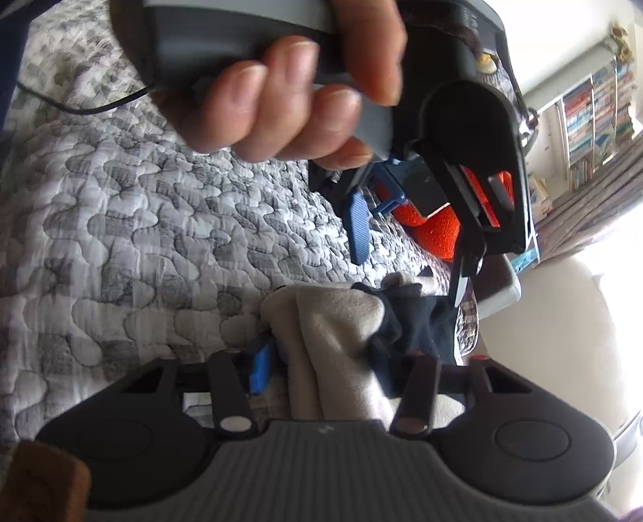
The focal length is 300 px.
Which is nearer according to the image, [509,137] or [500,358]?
[509,137]

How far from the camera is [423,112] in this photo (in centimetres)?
11.8

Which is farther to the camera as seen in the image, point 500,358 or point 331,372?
point 500,358

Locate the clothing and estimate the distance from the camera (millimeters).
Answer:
(334,333), 122 millimeters

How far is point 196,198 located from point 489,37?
0.202 metres

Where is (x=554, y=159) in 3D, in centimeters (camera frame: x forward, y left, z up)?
(150.7, -160.4, 74.2)

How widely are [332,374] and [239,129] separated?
93 millimetres

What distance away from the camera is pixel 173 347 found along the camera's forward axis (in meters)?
0.119

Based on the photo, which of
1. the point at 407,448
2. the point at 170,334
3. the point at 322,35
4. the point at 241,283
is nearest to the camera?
the point at 407,448

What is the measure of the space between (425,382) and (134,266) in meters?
0.132

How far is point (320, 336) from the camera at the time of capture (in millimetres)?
120

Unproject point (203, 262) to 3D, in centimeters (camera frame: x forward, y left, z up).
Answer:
(15.6, 6.6, 0.2)

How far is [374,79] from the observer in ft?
0.251

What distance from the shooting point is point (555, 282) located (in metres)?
1.649

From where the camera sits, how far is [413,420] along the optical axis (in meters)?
0.058

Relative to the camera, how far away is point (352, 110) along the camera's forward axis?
3.35 inches

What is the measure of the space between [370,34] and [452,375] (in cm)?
10.7

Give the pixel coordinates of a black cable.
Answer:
(80, 111)

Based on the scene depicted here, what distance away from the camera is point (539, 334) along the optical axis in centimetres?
164.6
